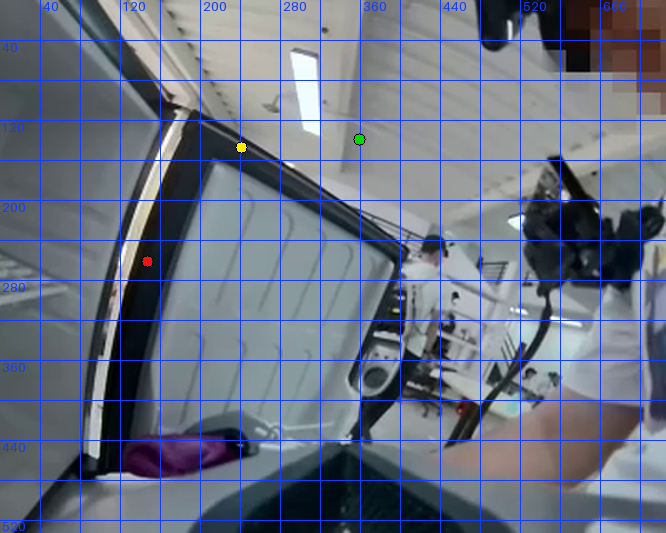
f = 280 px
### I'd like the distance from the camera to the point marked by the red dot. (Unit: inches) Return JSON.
{"answer_in": 9}

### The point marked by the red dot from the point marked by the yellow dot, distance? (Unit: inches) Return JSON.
{"answer_in": 6}

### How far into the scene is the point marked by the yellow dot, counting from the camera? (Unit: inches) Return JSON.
{"answer_in": 11}

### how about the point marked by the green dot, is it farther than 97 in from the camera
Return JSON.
{"answer": true}

